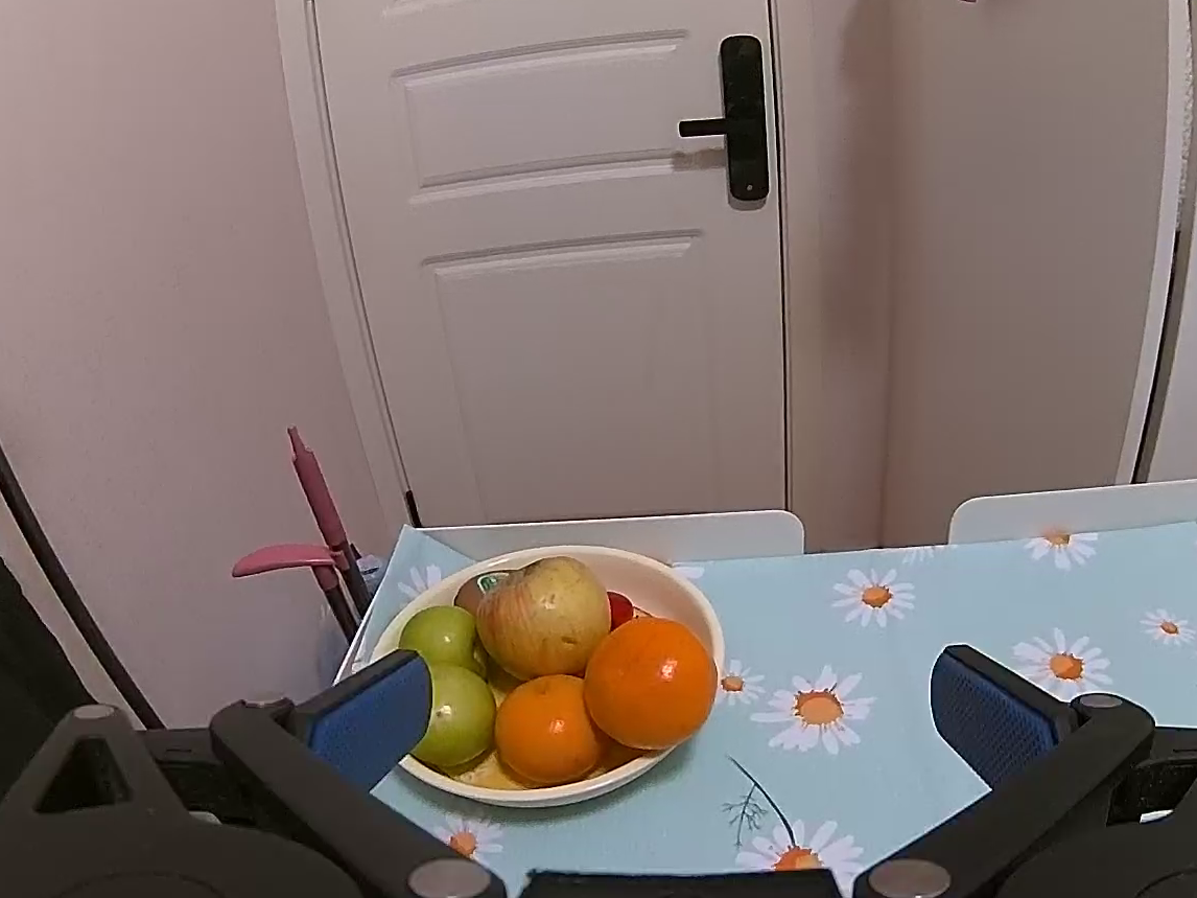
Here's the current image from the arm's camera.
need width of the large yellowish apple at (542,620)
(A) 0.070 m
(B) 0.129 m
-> A
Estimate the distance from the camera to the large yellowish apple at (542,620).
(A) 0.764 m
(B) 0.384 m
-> B
